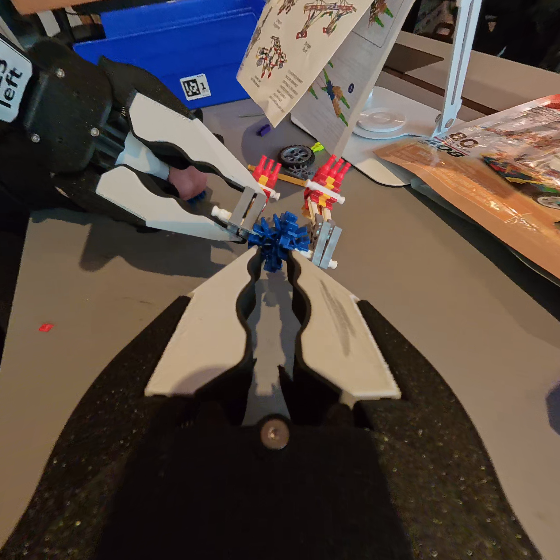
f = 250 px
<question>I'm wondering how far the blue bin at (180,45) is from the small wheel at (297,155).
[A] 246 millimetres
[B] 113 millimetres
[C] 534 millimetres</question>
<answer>A</answer>
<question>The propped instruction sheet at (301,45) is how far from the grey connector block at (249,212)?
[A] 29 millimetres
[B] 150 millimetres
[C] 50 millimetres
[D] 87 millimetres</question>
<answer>B</answer>
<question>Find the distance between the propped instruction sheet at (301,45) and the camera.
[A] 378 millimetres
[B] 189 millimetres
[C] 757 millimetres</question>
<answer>B</answer>
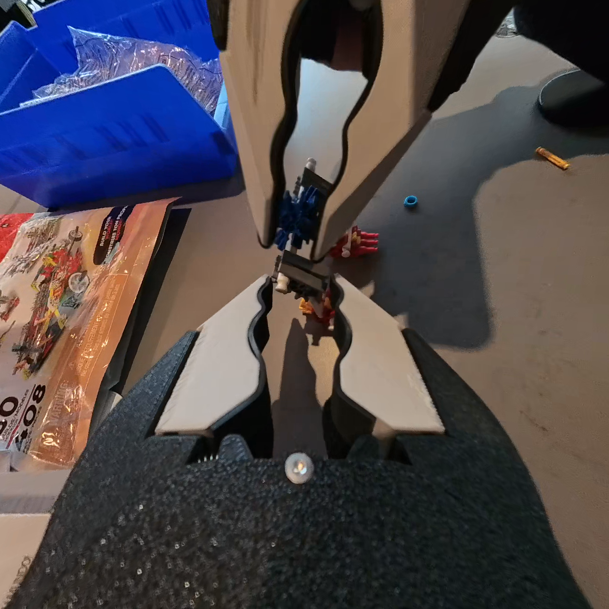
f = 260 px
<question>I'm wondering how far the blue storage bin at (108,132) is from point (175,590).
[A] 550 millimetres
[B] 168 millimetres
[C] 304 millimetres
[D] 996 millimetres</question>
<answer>C</answer>
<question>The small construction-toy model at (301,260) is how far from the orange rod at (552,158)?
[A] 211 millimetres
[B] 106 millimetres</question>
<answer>A</answer>
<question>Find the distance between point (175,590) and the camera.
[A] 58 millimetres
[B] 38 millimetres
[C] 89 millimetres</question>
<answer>B</answer>
